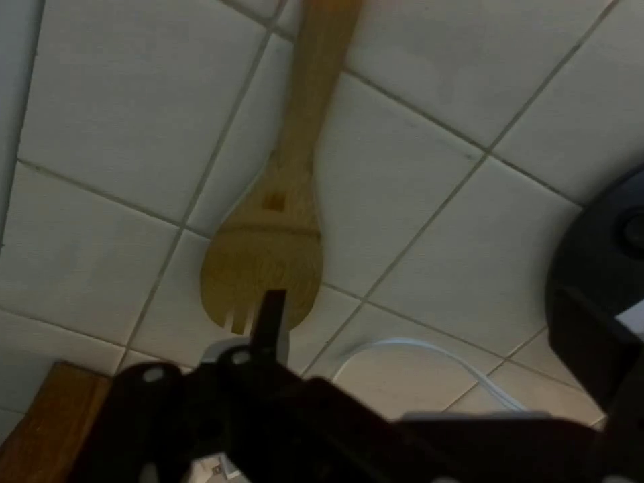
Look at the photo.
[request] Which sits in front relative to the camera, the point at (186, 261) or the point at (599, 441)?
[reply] the point at (599, 441)
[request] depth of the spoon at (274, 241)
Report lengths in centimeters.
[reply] 25.7 cm
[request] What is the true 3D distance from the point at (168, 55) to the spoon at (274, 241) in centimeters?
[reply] 10.0 cm
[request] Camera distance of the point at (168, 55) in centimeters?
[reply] 20.8 cm
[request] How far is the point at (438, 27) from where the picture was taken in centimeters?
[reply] 19.9 cm
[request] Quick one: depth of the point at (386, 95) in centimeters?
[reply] 21.7 cm
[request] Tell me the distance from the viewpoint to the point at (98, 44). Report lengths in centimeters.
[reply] 20.6 cm
